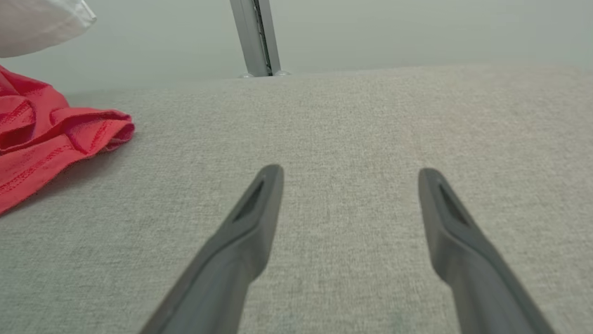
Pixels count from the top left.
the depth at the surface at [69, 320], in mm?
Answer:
169 mm from the camera.
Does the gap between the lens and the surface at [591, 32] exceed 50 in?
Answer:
No.
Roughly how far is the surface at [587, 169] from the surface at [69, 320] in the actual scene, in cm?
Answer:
They're about 29.2 cm apart.
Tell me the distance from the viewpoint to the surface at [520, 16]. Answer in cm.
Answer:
52.2 cm or so.
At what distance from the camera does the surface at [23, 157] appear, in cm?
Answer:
Its depth is about 23.7 cm.
